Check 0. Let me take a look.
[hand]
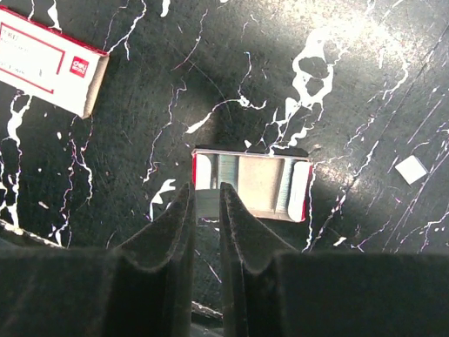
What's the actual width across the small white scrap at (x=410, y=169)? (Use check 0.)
1.3 cm

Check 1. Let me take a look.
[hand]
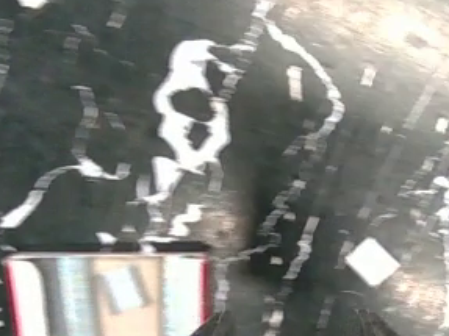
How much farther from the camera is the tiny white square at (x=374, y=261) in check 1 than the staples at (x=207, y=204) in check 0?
6.4 cm

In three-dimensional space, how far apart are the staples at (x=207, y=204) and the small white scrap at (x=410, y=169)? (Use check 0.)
12.6 cm

